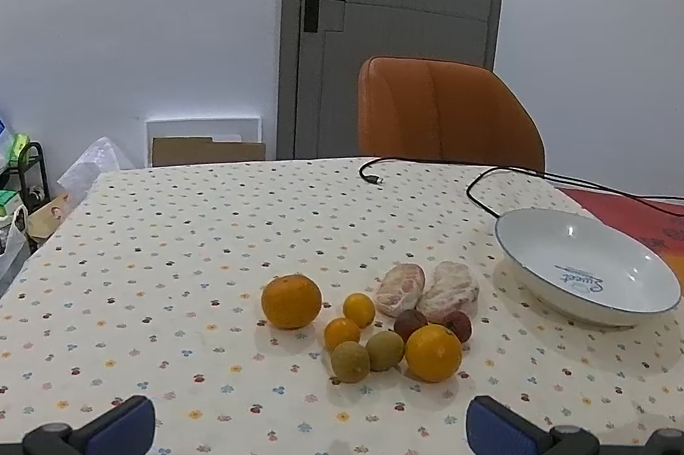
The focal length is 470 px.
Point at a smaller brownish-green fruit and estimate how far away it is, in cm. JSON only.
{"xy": [351, 363], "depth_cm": 29.9}
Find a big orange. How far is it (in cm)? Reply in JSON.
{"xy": [291, 300], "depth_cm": 33.7}
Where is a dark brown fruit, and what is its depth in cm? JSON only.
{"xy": [408, 320], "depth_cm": 33.8}
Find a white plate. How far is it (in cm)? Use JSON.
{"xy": [581, 266], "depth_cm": 45.6}
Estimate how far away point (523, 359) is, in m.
0.33
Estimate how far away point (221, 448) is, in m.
0.26
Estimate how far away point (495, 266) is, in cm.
45.6
